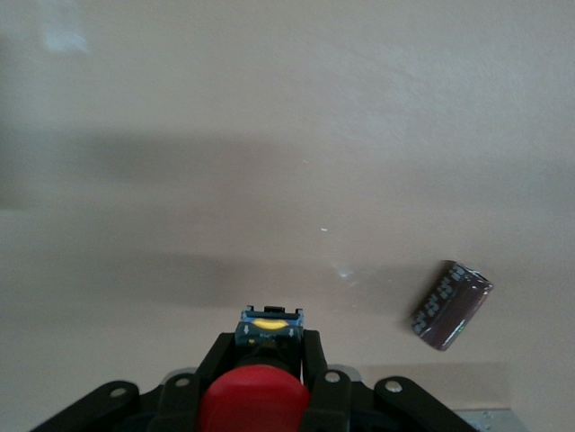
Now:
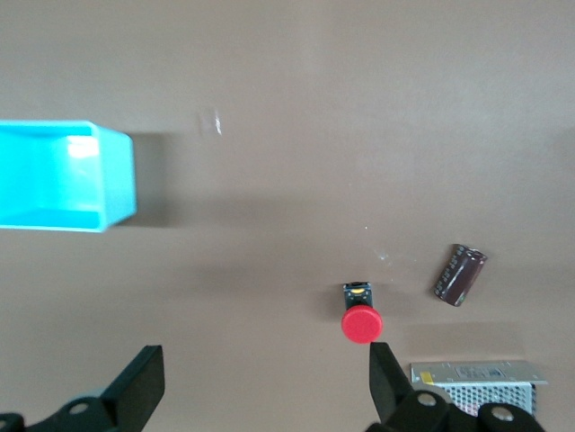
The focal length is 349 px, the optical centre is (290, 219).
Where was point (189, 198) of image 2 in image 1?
[30, 161]
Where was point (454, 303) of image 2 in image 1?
[439, 347]
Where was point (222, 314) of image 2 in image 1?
[94, 347]
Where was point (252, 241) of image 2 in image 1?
[142, 240]
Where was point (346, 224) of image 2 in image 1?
[294, 222]
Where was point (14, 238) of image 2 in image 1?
out of view
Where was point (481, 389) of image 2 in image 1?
out of view
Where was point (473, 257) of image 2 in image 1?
[474, 285]
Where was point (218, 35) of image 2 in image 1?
out of view
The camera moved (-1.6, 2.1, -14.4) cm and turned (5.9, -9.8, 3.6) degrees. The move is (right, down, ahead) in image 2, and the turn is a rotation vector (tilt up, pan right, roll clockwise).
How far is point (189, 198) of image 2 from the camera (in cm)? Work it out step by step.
In image 1: (30, 161)
Lens distortion: small
Corrected for the turn = (30, 161) rotated by (-5.9, 9.8, -3.6) degrees = (113, 214)
Disparity in x = 113 - 189 = -76 px
Pixels from centre = 113 - 290 = -177 px
Depth = (focal length * move right - pixels from centre * move ahead) / disparity = (349 * (-1.6) - (-177) * (-14.4)) / (-76) = (-558.4 - 2548.8) / (-76) = -3107.2 / (-76) = 40.9 cm
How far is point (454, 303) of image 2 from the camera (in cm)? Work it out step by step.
In image 1: (439, 347)
Lens distortion: small
Corrected for the turn = (439, 347) rotated by (-5.9, 9.8, -3.6) degrees = (536, 392)
Disparity in y = 392 - 303 = 89 px
Pixels from centre = 392 - 219 = 173 px
Depth = (focal length * move down - pixels from centre * move ahead) / disparity = (349 * 2.1 - 173 * (-14.4)) / 89 = (732.9 - (-2491.2)) / 89 = 3224.1 / 89 = 36.2 cm
